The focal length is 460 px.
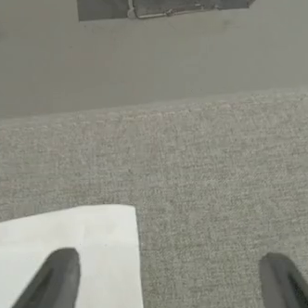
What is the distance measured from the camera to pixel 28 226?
0.157 meters

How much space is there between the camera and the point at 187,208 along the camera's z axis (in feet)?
0.536

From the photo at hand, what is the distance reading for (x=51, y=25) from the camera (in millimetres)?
659

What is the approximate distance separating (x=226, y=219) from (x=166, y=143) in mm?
41

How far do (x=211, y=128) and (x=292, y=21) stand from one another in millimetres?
528

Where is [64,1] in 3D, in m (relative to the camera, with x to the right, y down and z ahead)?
(-0.125, -0.212, 0.676)

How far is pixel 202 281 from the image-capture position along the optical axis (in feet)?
0.482

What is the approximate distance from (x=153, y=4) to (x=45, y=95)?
7.88 inches

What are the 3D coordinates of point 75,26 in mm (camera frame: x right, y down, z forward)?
(-107, -172, 657)

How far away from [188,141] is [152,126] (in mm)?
17

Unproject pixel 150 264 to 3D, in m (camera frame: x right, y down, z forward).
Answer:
(-0.001, 0.037, 0.150)

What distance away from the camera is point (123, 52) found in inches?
25.02

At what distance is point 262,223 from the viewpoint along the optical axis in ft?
0.522

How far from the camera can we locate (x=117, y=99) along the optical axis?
23.84 inches

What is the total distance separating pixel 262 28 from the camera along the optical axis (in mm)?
653

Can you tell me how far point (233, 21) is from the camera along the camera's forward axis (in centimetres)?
65.8

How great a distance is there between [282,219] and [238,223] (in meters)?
0.016

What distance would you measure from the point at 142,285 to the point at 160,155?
5.5 centimetres
